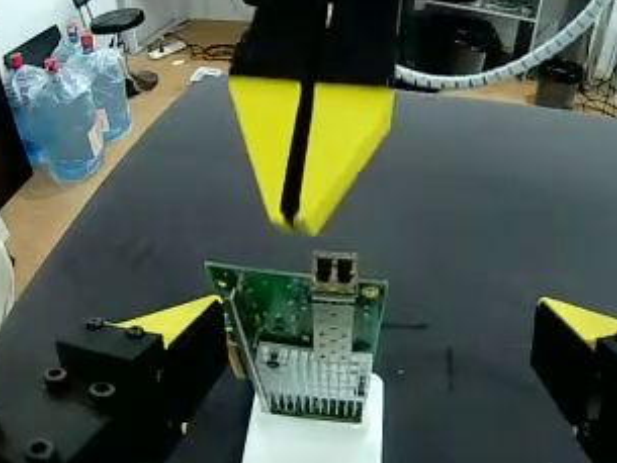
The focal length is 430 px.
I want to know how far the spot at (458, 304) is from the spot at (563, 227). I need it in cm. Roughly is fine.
15 cm
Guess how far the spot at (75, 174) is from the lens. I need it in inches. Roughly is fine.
64 in
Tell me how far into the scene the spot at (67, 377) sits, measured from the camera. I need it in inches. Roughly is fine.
3 in
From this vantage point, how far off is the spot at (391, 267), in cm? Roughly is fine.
34 cm
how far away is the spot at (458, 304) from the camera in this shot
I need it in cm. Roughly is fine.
31 cm
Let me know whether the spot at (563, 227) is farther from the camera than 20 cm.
yes
